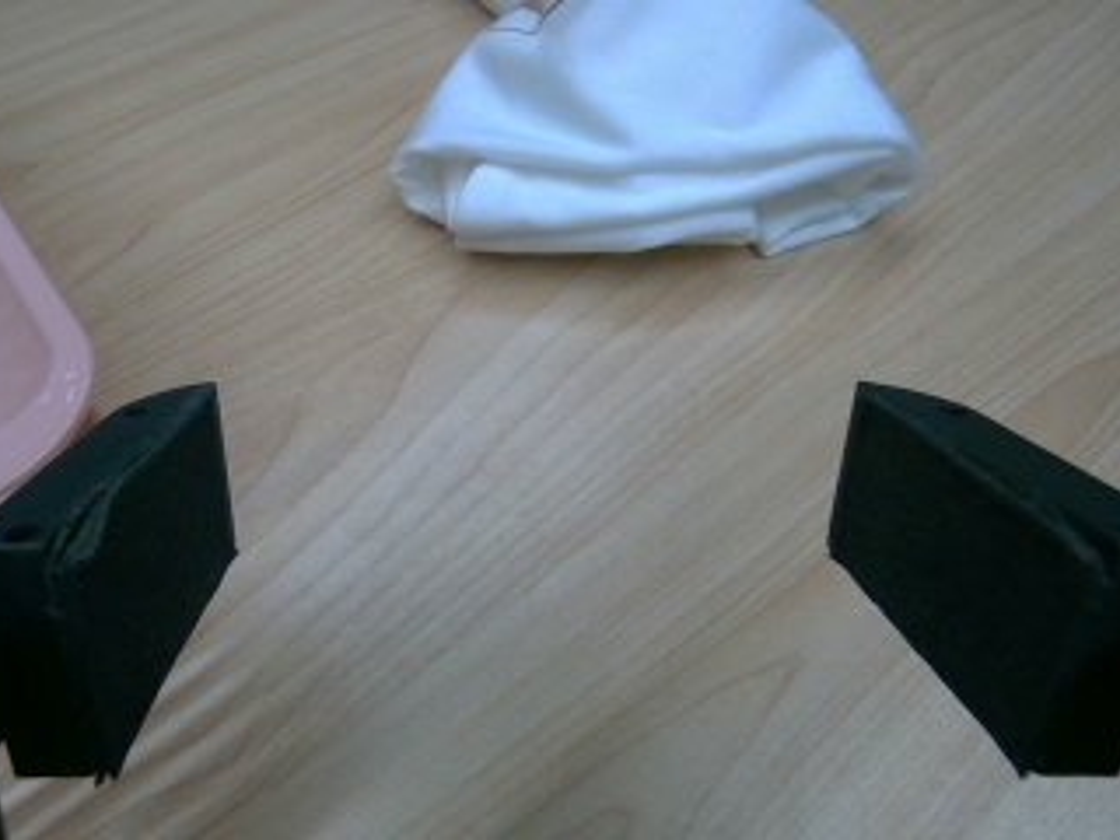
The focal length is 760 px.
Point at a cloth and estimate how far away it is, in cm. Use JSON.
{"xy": [635, 127], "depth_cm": 21.2}
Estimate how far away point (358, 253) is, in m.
0.244
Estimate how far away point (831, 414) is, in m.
0.200
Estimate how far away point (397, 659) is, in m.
0.168
